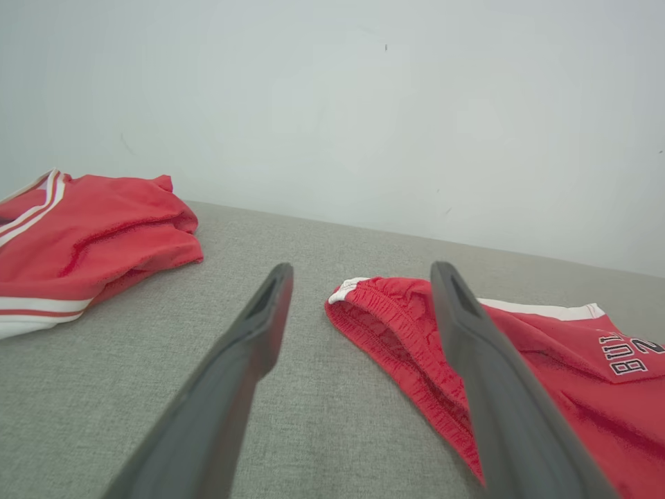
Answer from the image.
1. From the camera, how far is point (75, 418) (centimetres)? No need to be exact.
19 centimetres
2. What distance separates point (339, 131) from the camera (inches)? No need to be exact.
23 inches
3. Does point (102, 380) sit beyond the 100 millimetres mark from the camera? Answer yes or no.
yes
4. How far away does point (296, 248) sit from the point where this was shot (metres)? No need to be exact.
0.38 metres
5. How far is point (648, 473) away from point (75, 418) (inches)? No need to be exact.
14 inches
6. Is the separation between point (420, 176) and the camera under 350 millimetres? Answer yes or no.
no
